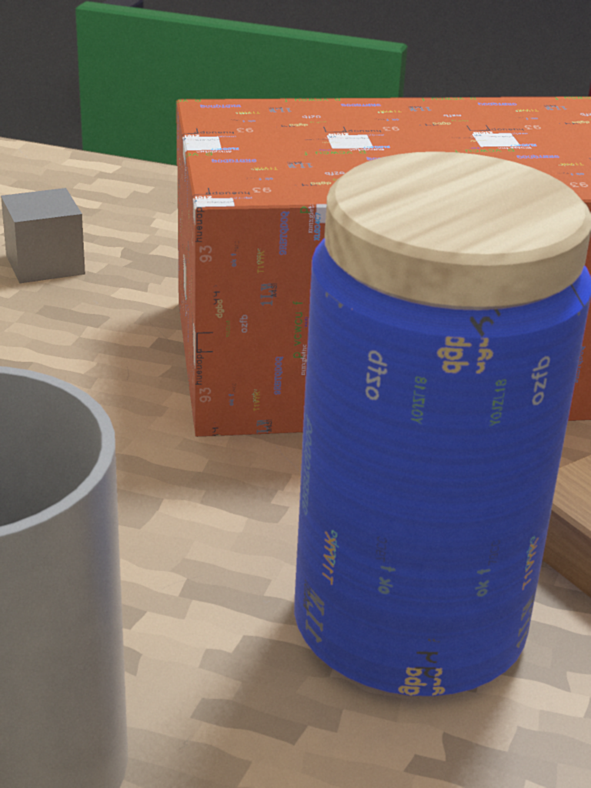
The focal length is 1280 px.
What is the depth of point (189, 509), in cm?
45.1
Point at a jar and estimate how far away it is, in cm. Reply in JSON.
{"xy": [435, 415], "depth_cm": 32.0}
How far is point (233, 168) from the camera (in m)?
0.469
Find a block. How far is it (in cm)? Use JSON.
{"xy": [43, 235], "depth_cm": 58.1}
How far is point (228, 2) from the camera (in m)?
3.772
